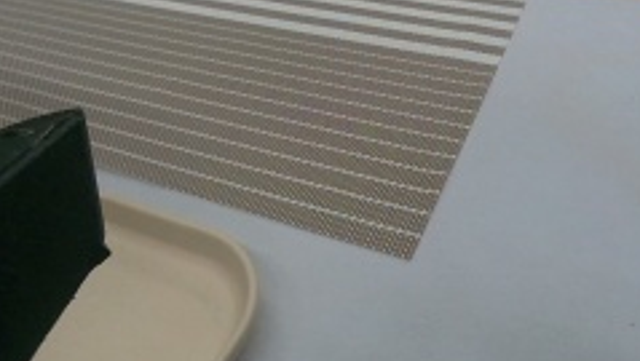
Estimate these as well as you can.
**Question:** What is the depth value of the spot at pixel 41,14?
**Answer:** The depth is 40.4 centimeters.

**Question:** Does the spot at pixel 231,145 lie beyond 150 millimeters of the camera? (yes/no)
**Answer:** yes

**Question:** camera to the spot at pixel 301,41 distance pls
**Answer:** 35.2 centimeters, roughly.

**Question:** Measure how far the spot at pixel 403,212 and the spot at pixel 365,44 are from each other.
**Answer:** About 14.6 centimeters.

